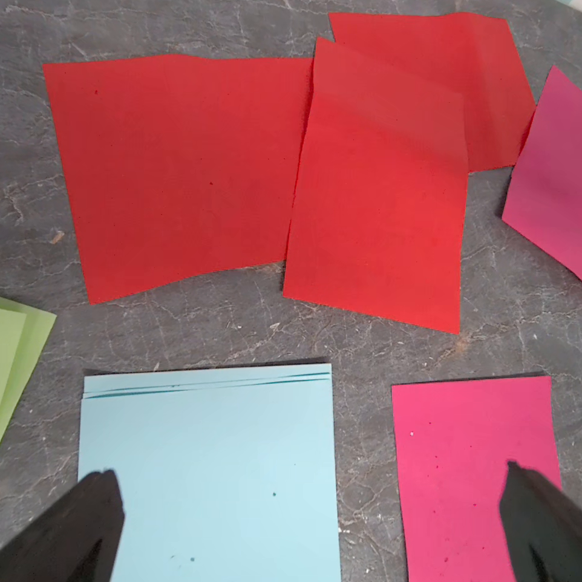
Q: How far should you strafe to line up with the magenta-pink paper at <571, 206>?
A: 25.7 centimetres right
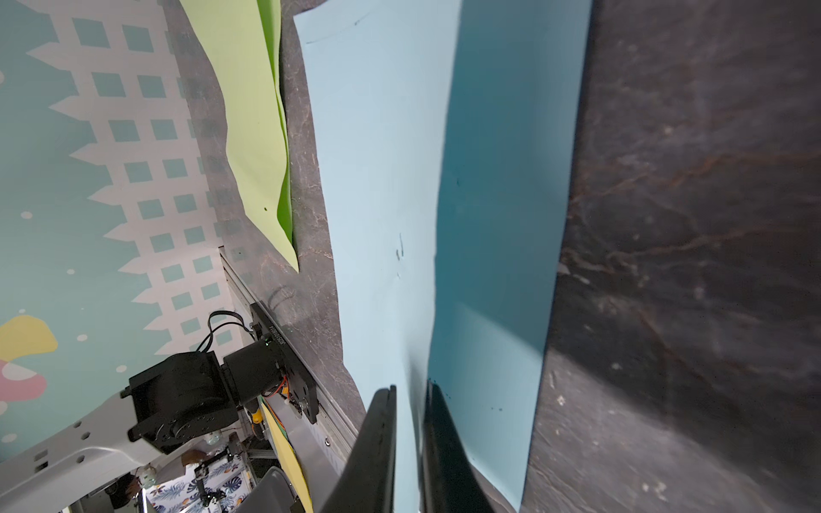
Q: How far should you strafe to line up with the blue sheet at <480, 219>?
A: 2.8 centimetres right
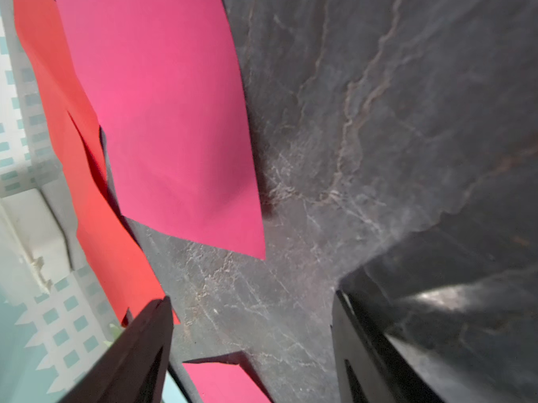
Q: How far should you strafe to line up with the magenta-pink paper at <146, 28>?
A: 4.5 centimetres left
